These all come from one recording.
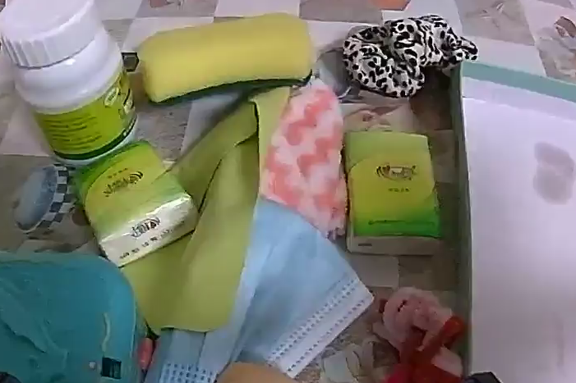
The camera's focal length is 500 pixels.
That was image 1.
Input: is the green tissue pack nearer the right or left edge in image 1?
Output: right
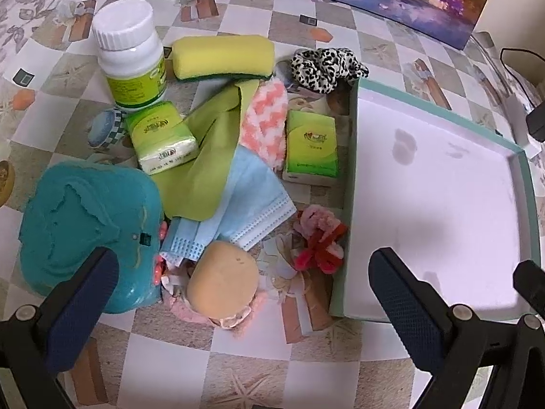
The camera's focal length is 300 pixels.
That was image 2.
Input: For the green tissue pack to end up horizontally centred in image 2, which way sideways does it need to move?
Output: right
